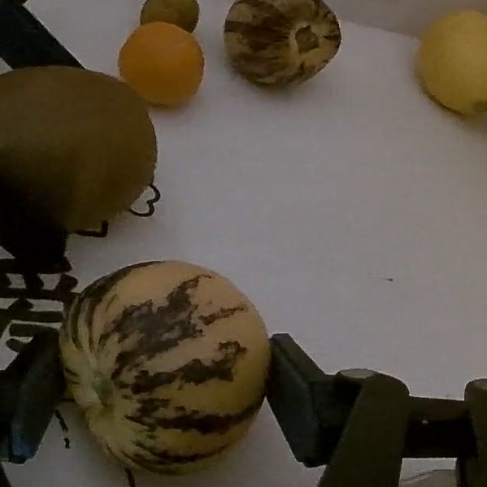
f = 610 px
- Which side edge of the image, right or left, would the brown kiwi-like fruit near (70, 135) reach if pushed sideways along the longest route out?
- right
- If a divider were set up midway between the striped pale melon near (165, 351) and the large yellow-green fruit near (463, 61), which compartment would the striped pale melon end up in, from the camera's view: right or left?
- left
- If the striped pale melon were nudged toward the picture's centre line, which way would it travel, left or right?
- right
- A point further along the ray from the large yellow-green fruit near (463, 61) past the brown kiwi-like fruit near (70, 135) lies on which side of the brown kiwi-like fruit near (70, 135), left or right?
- left
